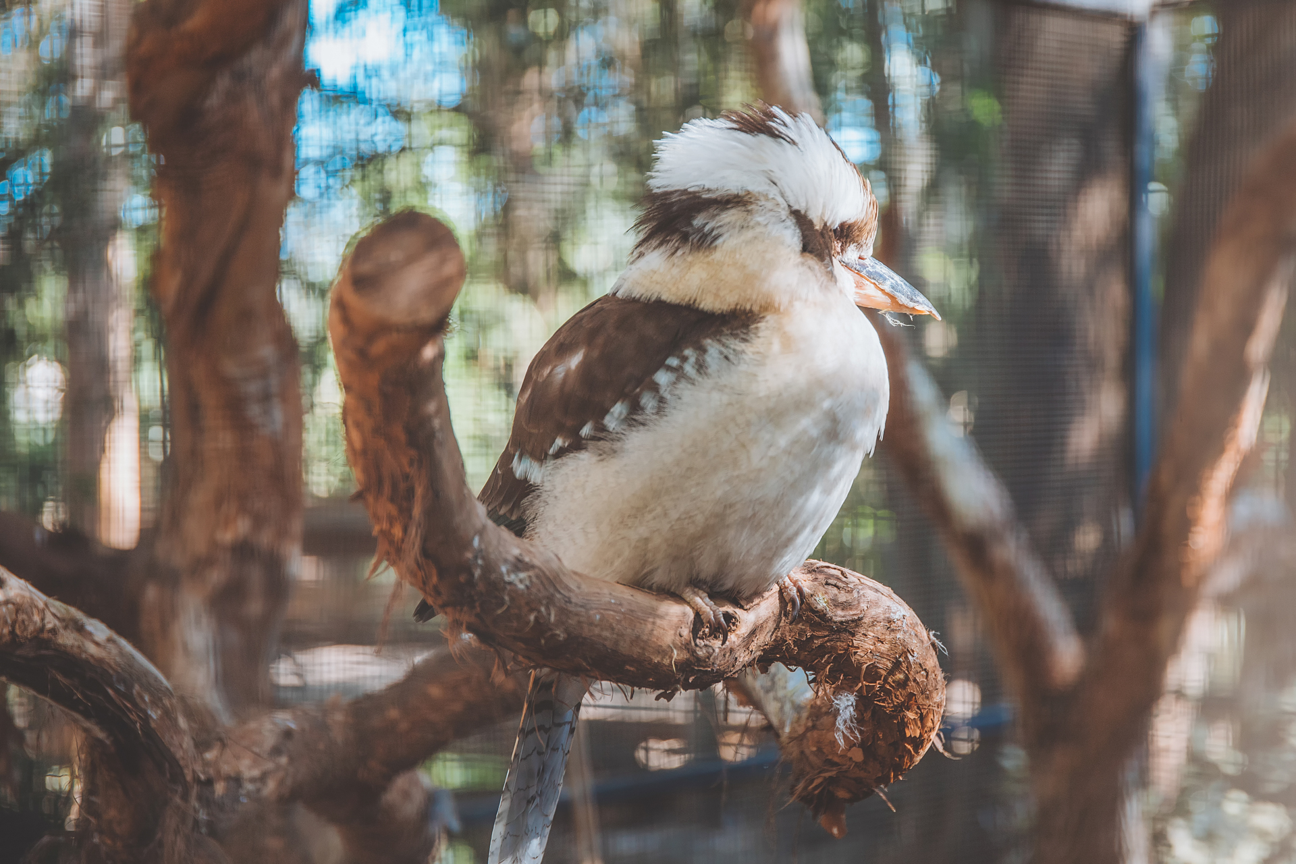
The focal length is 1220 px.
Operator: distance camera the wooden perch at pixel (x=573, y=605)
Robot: Approx. 53.7 centimetres
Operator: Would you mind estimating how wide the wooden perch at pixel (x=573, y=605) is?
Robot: Approx. 4.3 centimetres
